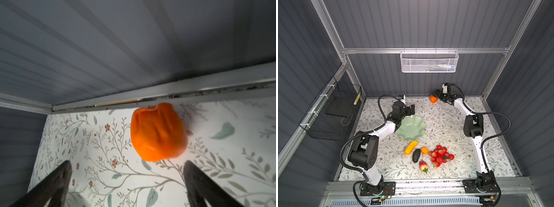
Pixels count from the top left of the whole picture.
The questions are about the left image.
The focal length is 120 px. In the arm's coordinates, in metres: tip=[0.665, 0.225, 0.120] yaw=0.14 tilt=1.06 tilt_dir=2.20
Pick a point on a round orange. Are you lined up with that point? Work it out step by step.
Round orange: at (158, 132)
Going straight down, the gripper lands at: (173, 161)
Offset right in the picture ≈ 0.012 m (measured parallel to the ground, though from here the point appears left of the landing spot)
Offset up in the picture ≈ 0.030 m
Picture right, in the arm's axes = (cos(yaw), sin(yaw)) = (cos(0.14), sin(0.14)) = (0.990, 0.140)
Picture up, in the arm's axes = (-sin(yaw), cos(yaw)) = (-0.140, 0.990)
Move = offset right · picture right + offset up · picture up = 0.012 · (0.990, 0.140) + 0.030 · (-0.140, 0.990) = (0.008, 0.031) m
New position = tip + move = (0.665, 0.225) + (0.008, 0.031) = (0.673, 0.256) m
Distance to move = √(0.008² + 0.031²) = 0.032 m
Lined up (within 0.02 m)? 0.032 ≥ 0.02, so no
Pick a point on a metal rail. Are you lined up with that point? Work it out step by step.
Metal rail: at (201, 90)
Going straight down, the gripper lands at: (173, 161)
Offset right in the picture ≈ 0.055 m
Offset up in the picture ≈ 0.096 m
Picture right, in the arm's axes = (cos(yaw), sin(yaw)) = (cos(0.14), sin(0.14)) = (0.990, 0.140)
Picture up, in the arm's axes = (-sin(yaw), cos(yaw)) = (-0.140, 0.990)
Move = offset right · picture right + offset up · picture up = 0.055 · (0.990, 0.140) + 0.096 · (-0.140, 0.990) = (0.041, 0.103) m
New position = tip + move = (0.665, 0.225) + (0.041, 0.103) = (0.706, 0.328) m
Distance to move = √(0.041² + 0.103²) = 0.111 m
Lined up (within 0.02 m)? 0.111 ≥ 0.02, so no
